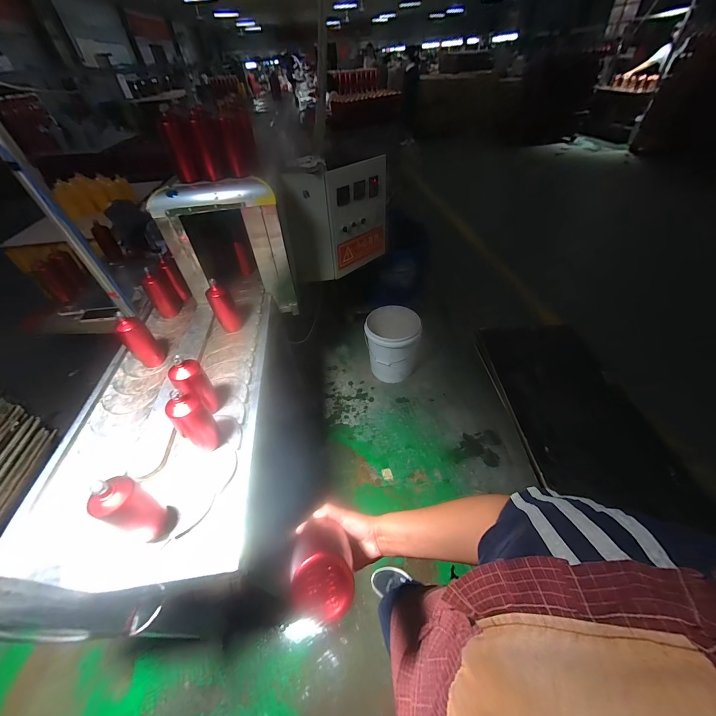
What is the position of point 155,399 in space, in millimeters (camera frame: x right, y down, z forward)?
(-628, 129, 938)

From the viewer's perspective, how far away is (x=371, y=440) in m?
1.559

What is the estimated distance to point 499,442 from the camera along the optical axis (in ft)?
4.906

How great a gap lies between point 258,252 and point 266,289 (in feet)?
0.540

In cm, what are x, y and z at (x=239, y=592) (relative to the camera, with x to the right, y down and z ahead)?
(-43.6, 86.0, 111.1)

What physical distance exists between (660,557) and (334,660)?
49.95 inches

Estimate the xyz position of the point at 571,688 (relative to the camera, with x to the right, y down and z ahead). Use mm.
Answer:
(96, 149, 136)

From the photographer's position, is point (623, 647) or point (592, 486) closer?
point (623, 647)

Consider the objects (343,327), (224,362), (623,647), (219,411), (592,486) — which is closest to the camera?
(623,647)

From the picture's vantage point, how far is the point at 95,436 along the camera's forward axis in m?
0.857

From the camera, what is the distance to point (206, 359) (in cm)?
106.4

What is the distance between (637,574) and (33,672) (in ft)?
5.809

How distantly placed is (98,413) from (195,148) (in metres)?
0.890

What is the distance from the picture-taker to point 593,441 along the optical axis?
1.597 metres

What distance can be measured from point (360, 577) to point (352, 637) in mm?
173

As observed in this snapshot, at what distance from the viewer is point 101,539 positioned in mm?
763

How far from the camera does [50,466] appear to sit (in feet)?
2.607

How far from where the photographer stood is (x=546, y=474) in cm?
124.5

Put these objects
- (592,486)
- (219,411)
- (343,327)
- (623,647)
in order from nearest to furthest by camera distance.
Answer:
(623,647), (219,411), (592,486), (343,327)

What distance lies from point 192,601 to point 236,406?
2.541 ft

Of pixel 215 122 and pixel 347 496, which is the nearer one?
pixel 215 122

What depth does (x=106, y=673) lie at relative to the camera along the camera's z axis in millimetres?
991

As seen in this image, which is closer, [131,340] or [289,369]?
[131,340]
